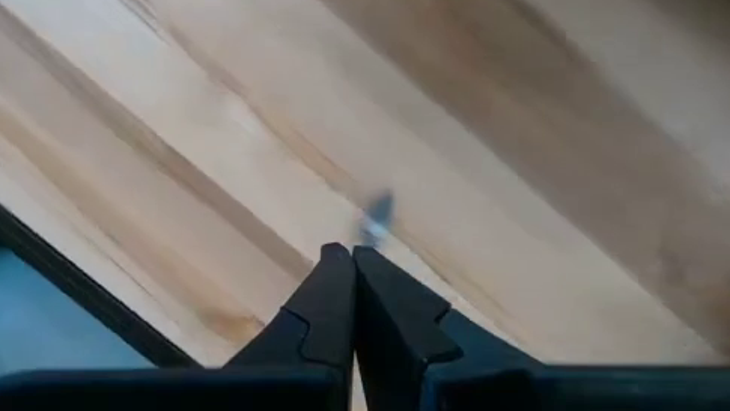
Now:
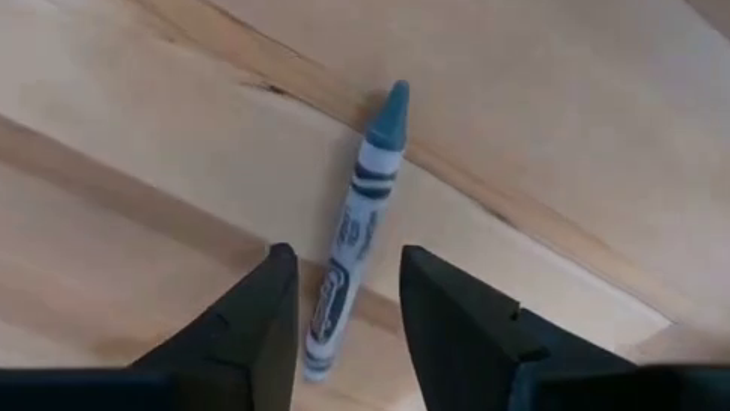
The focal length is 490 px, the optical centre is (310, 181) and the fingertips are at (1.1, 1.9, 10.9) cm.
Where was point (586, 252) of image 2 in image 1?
[482, 302]
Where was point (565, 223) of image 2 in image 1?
[473, 284]
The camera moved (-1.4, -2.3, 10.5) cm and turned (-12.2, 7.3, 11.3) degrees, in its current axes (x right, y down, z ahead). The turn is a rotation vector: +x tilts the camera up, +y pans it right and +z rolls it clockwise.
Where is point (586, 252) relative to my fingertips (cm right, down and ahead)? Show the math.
Same point in image 1: (482, 302)
Lens distortion: small
With the camera's turn undone = (482, 302) rotated by (12.2, -7.3, -11.3) degrees = (421, 166)
Parallax in x = 421 - 586 = -165 px
Pixels from centre = 421 - 310 = 111 px
Depth = (focal length * move right - pixels from centre * move ahead) / parallax = (490 * (-1.4) - 111 * 10.5) / (-165) = (-686 - 1165.5) / (-165) = -1851.5 / (-165) = 11.2 cm
Right of the camera = (x - centre x) * depth / focal length = (586 - 310) * 11.2 / 490 = 6.3 cm
Down from the camera = (y - centre y) * depth / focal length = (252 - 181) * 11.2 / 490 = 1.6 cm
Offset = (right, down, depth) - fingertips = (6.3, 1.6, 11.2) - (1.1, 1.9, 10.9) = (5.2, -0.3, 0.3) cm
Would closing now pinch that exact spot? no
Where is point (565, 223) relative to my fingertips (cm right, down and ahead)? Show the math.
Same point in image 1: (473, 284)
Lens distortion: small
With the camera's turn undone = (473, 284) rotated by (12.2, -7.3, -11.3) degrees = (410, 151)
Parallax in x = 410 - 565 = -155 px
Pixels from centre = 410 - 310 = 100 px
Depth = (focal length * move right - pixels from centre * move ahead) / parallax = (490 * (-1.4) - 100 * 10.5) / (-155) = (-686 - 1050) / (-155) = -1736 / (-155) = 11.2 cm
Right of the camera = (x - centre x) * depth / focal length = (565 - 310) * 11.2 / 490 = 5.8 cm
Down from the camera = (y - centre y) * depth / focal length = (223 - 181) * 11.2 / 490 = 1.0 cm
Offset = (right, down, depth) - fingertips = (5.8, 1.0, 11.2) - (1.1, 1.9, 10.9) = (4.7, -0.9, 0.3) cm
Would closing now pinch that exact spot? maybe
